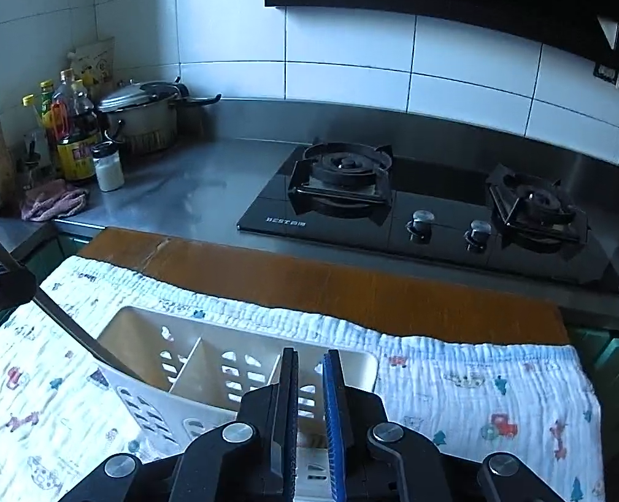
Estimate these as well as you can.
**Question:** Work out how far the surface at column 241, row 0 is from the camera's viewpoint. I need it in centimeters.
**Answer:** Approximately 84.4 cm.

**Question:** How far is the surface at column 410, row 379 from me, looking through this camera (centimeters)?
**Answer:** Depth: 38.8 cm.

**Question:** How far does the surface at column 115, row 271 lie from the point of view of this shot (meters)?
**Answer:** The surface at column 115, row 271 sits about 0.529 m away.

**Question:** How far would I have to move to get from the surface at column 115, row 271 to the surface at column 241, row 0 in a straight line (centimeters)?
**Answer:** Around 78.4 cm.

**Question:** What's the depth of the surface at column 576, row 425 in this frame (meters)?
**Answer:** About 0.319 m.

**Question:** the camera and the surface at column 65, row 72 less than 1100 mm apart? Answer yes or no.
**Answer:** Yes.

